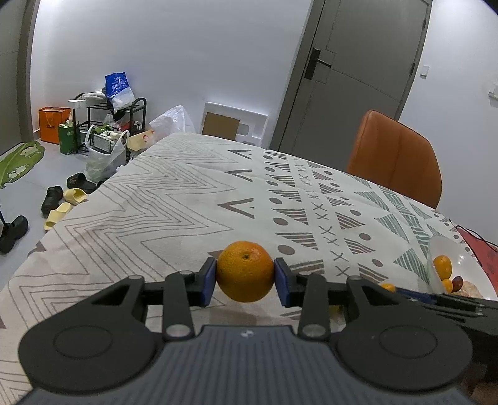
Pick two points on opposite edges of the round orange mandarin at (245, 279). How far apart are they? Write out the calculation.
Actual span ≈ 3.7 cm
Endpoints: (245, 241), (245, 302)
Span in pixels = 302 - 241 = 61 px
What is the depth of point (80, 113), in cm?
146.1
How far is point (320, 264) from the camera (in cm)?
22.2
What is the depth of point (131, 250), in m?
0.185
